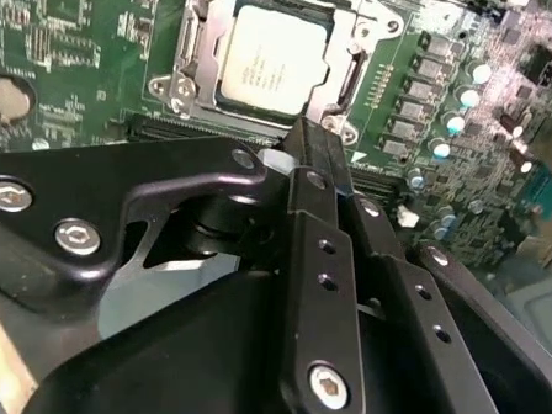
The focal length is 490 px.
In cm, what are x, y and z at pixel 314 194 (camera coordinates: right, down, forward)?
(0.9, -0.3, 11.4)

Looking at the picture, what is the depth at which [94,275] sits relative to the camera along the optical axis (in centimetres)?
6.9

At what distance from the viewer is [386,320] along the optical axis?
90mm

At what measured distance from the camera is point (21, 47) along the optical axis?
0.700ft

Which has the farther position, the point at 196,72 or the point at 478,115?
the point at 478,115

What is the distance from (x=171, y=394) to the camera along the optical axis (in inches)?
2.41

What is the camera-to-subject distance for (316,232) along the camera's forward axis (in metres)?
0.095

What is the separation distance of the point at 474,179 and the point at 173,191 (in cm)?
20.3

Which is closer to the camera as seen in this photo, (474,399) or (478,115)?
(474,399)

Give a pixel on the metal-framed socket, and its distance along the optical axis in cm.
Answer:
[205,24], 20.2 cm

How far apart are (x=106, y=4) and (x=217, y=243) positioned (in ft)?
0.476

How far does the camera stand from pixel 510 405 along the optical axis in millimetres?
92

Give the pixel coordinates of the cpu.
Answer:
(261, 56)

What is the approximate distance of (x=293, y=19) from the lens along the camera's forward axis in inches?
7.85

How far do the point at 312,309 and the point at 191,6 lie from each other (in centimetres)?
16.4

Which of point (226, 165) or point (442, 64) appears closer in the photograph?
point (226, 165)

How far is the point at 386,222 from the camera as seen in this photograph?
0.122 m

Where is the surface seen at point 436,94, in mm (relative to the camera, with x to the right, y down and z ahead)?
(76, -53, 227)

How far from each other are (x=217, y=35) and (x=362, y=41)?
6.3 centimetres
